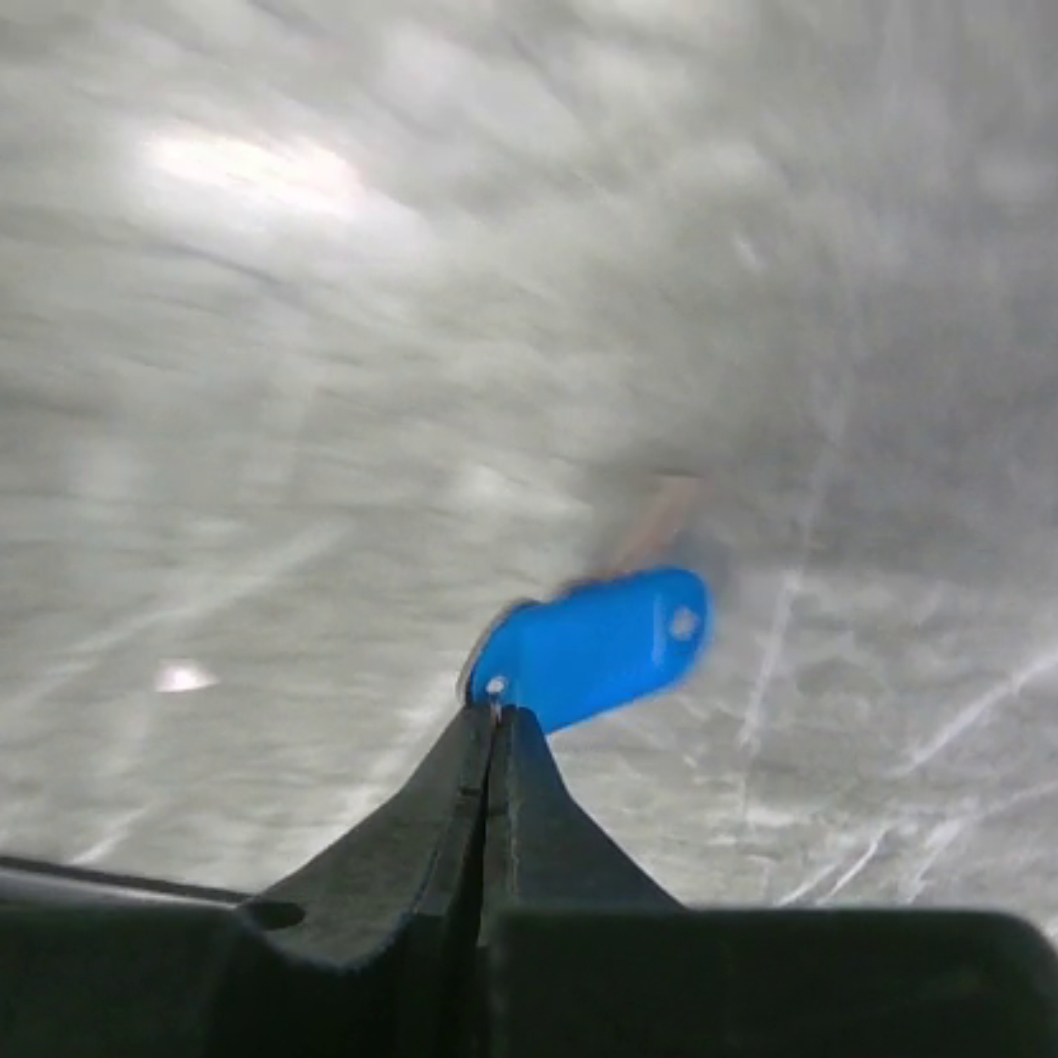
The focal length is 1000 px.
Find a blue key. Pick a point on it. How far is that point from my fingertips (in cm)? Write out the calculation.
Where the fingertips would meet: at (494, 729), depth ≈ 14.9 cm
Blue key: at (593, 649), depth ≈ 17.1 cm
Ahead = object depth − fingertip depth = 17.1 − 14.9 = 2.2 cm
Right of the fingertips ≈ 1.6 cm
Down from the fingertips ≈ -1.1 cm
Distance = √(ahead² + right² + down²) = √(2.2² + 1.6² + (-1.1)²) = 2.9 cm
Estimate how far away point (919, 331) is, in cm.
14.9
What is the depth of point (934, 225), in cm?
13.9
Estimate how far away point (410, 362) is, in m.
0.159
